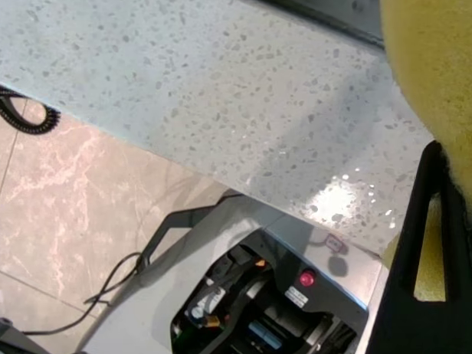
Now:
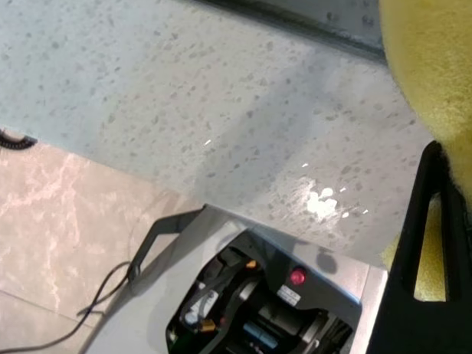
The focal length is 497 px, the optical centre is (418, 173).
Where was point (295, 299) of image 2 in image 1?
[302, 301]
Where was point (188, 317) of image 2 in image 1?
[193, 312]
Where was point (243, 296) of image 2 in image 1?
[250, 294]
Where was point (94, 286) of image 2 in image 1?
[100, 275]
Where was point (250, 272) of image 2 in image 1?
[258, 271]
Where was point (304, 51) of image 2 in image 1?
[369, 60]
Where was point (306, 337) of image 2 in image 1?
[309, 340]
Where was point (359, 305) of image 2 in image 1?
[366, 311]
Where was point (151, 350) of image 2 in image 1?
[155, 343]
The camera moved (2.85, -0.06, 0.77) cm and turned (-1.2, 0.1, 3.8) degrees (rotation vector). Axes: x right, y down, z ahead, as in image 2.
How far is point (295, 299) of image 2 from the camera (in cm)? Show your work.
Match in image 1: (302, 301)
Lens distortion: small
With the camera's turn undone = (302, 301) rotated by (1.2, -0.1, -3.8) degrees = (310, 297)
Parallax in x = 310 − 295 = 15 px
Pixels from centre = 310 − 418 = -108 px
Depth = (focal length × move right − pixels from centre × move ahead) / parallax = (497 × 2.85 − (-108) × 0.77) / 15 = (1416.45 − (-83.16)) / 15 = 1499.61 / 15 = 100.0 cm
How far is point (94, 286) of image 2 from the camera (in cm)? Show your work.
Match in image 1: (100, 275)
Lens distortion: small
With the camera's turn undone = (100, 275) rotated by (1.2, -0.1, -3.8) degrees = (107, 285)
Parallax in x = 107 − 94 = 13 px
Pixels from centre = 107 − 418 = -311 px
Depth = (focal length × move right − pixels from centre × move ahead) / parallax = (497 × 2.85 − (-311) × 0.77) / 13 = (1416.45 − (-239.47)) / 13 = 1655.92 / 13 = 127.4 cm
